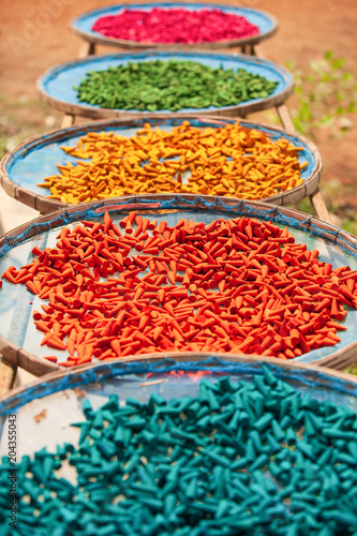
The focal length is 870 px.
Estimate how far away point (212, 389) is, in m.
1.252
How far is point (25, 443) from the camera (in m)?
1.218
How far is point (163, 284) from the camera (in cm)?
146.0
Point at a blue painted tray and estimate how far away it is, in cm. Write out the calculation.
Position in the image: (78, 70)
Edge pixels: (38, 85), (291, 80)
Apparent size = sqrt((291 - 38)^2 + (85 - 80)^2) = 253 px
Physical size: about 64.0 cm
Distance = focal length * physical size / apparent size = 870 * 64.0 / 253 = 220.1 cm
